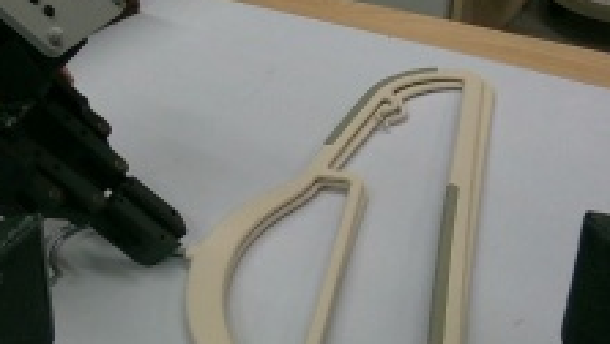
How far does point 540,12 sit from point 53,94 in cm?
190.6

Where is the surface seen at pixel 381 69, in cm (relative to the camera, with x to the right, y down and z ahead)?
(5.5, -7.4, 44.4)

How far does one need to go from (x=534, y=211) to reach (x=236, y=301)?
0.160 meters

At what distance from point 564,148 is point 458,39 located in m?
0.196

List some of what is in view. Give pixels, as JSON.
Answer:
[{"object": "hanger", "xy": [277, 285]}]

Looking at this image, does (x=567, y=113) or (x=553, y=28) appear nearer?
(x=567, y=113)

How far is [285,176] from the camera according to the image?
346 mm

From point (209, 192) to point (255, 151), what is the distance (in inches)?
1.82

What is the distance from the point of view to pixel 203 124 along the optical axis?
39.6 centimetres

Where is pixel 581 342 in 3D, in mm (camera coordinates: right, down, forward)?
(43, 27, 96)

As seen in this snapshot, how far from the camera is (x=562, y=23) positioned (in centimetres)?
185.8

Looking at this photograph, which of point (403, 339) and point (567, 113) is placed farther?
point (567, 113)

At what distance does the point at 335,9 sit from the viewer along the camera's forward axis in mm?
587

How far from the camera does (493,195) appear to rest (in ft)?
1.070

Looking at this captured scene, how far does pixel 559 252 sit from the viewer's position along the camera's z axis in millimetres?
290

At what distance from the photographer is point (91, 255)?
29.9cm

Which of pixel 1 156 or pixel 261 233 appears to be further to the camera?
pixel 261 233

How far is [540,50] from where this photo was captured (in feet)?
1.642
